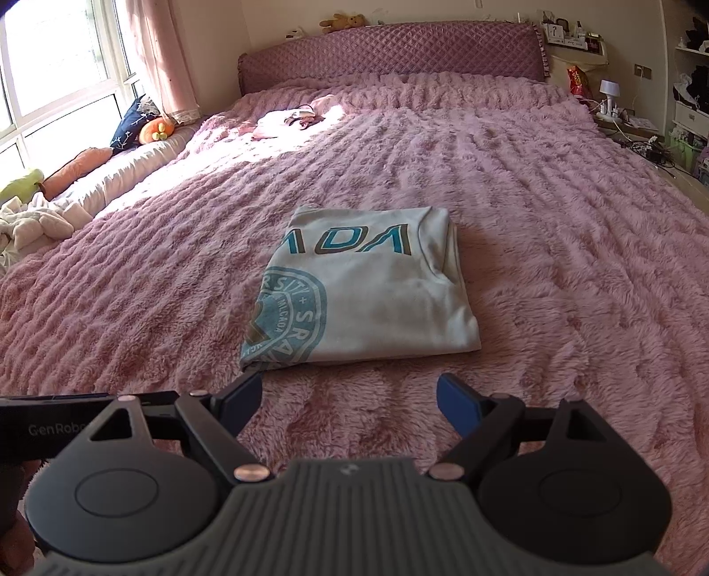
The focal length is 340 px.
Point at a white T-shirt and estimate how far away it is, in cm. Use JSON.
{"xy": [368, 301], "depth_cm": 37.5}
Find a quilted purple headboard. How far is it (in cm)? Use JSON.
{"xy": [390, 56], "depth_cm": 158.2}
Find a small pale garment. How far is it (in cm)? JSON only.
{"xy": [288, 120], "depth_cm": 129.7}
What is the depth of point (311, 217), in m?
0.56
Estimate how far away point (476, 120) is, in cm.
112.7
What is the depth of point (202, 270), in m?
0.54
